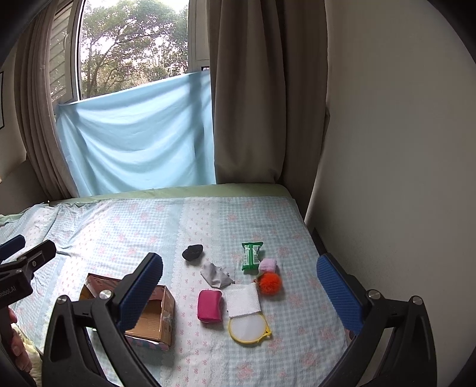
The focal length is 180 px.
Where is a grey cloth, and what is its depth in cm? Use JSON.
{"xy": [216, 274], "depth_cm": 53.0}
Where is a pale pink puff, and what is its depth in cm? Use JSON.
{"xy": [268, 265], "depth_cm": 50.3}
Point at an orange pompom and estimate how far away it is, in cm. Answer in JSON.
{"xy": [269, 283], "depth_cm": 46.2}
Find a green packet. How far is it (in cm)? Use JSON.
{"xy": [251, 256], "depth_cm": 55.0}
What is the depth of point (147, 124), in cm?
89.0
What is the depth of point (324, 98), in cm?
66.2
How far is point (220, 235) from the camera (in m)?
0.661
